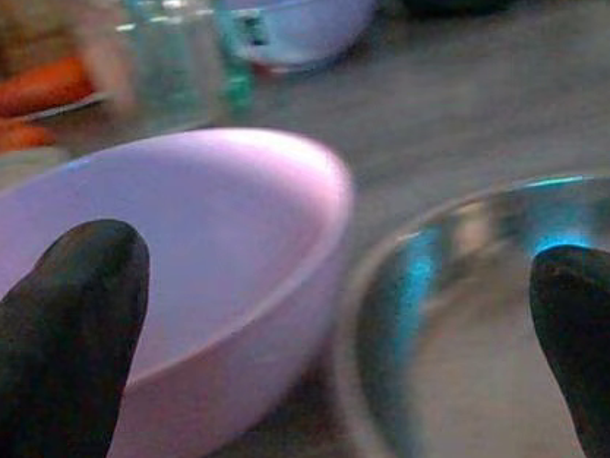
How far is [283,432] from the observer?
7.13 inches

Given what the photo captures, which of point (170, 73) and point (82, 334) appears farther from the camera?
point (170, 73)

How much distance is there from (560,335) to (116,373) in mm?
68

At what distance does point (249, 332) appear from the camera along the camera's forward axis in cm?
13.2

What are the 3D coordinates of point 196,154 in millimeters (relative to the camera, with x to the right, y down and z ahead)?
(-41, -28, 228)

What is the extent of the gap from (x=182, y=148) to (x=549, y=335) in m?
0.166

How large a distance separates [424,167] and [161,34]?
185mm

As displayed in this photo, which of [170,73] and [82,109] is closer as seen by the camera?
[170,73]

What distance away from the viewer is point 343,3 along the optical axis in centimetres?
45.5

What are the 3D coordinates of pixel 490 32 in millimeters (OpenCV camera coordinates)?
(152, -160, 486)

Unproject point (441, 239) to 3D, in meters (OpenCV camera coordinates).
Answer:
(0.046, 0.003, 0.204)

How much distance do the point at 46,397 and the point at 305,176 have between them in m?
0.150

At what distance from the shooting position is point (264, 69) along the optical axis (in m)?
0.513

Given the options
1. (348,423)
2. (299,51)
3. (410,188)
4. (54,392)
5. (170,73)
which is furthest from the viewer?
(299,51)

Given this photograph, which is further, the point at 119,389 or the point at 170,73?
the point at 170,73

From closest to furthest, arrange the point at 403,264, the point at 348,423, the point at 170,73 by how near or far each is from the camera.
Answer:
the point at 348,423, the point at 403,264, the point at 170,73

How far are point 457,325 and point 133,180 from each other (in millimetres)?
128

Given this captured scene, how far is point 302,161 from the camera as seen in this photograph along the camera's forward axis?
21.0cm

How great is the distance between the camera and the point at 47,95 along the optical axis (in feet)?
1.769

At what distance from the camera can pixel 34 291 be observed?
0.245 ft

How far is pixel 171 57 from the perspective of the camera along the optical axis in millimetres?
379

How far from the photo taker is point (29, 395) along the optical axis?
2.43 inches

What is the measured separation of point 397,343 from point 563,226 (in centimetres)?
7.3
